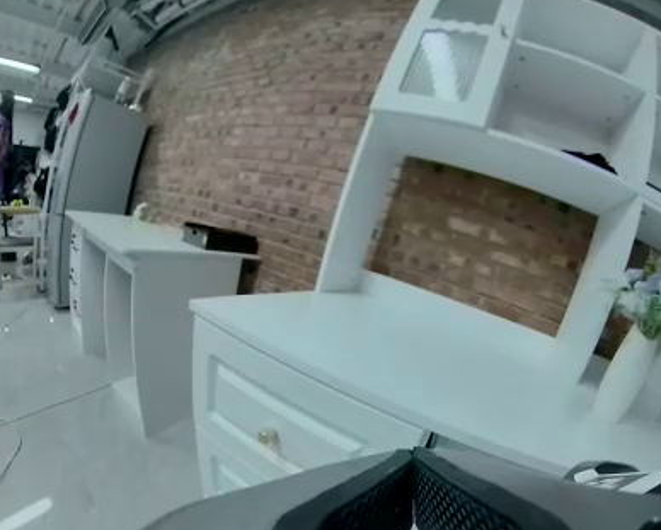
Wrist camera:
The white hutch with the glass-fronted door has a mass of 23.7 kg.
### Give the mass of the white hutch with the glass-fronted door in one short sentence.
The white hutch has a mass of 23.7 kg.

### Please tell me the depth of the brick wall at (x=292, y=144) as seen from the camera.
114.6 cm, roughly.

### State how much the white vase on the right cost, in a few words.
Can't tell from the photo.

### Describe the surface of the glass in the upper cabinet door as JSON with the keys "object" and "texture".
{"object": "cabinet door glass", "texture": "ribbed"}

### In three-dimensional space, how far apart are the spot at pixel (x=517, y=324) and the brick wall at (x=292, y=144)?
113.7 cm or so.

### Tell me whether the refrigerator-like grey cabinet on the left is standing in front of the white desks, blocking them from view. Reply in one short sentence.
No, the grey cabinet stands behind the desk on the left and doesn't block the desks.

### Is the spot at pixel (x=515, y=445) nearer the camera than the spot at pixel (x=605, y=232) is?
Yes

